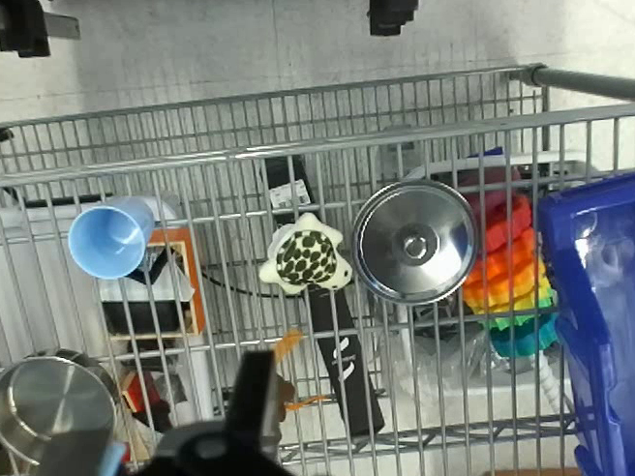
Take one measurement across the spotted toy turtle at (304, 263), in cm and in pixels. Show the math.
True span ≈ 5.3 cm
Endpoints: (297, 218), (308, 289)
Span in pixels = √((308 − 297)² + (289 − 218)²) = 72 px
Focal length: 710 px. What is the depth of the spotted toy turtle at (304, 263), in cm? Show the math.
Distance from the camera = focal length × true span ÷ span in pixels = 710 × 5.3 ÷ 72 = 52.3 cm
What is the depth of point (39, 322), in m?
1.002
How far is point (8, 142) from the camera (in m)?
1.238
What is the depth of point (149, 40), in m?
1.193
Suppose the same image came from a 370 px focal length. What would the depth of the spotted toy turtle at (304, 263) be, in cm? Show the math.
Distance from the camera = focal length × true span ÷ span in pixels = 370 × 5.3 ÷ 72 = 27.2 cm
